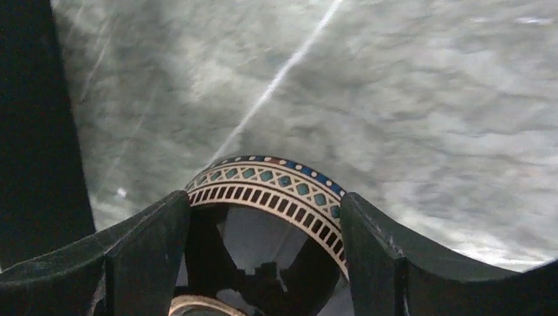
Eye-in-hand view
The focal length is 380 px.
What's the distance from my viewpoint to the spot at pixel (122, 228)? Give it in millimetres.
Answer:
101
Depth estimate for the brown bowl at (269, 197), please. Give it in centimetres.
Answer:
13.8
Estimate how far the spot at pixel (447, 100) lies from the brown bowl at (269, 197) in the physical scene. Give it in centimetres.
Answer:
7.4
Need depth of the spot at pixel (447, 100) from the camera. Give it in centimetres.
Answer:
13.7
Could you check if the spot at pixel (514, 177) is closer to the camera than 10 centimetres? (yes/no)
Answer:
No.
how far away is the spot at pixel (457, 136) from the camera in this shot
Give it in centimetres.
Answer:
14.1
